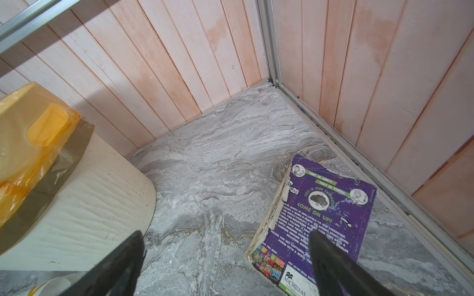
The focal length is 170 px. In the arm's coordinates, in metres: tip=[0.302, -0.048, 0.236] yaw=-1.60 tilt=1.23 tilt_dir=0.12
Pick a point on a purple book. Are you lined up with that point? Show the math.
Purple book: at (330, 205)
Going straight down, the gripper lands at: (278, 276)
Gap right in the image ≈ 0.097 m
Gap up in the image ≈ 0.079 m
Image right, in the arm's axes = (cos(yaw), sin(yaw)) = (cos(-1.60), sin(-1.60)) = (-0.029, -1.000)
Image up, in the arm's axes = (-sin(yaw), cos(yaw)) = (1.000, -0.029)
Move = gap right * image right + gap up * image up = 0.097 * (-0.029, -1.000) + 0.079 * (1.000, -0.029) = (0.076, -0.099) m
Goal = tip + move = (0.302, -0.048) + (0.076, -0.099) = (0.378, -0.147) m
Length of the move = sqrt(0.076^2 + (-0.099)^2) = 0.125 m
Lined up (within 0.02 m)? 0.125 >= 0.02, so no
